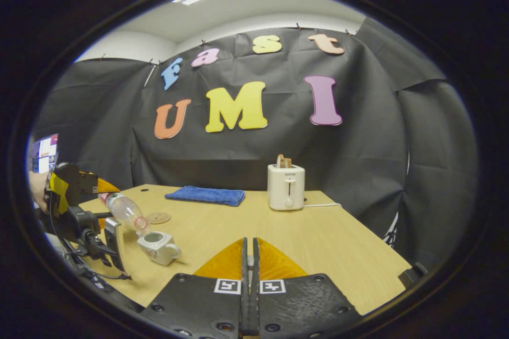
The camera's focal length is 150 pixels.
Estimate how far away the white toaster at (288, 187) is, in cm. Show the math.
Physical size ≈ 12.8 cm
Opposite edges: (267, 187), (304, 187)
Size in the image = 304 − 267 = 37 px
Depth = focal length × physical size / size in the image = 150 × 12.8 / 37 = 51.9 cm
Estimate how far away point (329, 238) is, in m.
0.30
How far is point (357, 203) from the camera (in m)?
0.61
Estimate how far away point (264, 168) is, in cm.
74.7
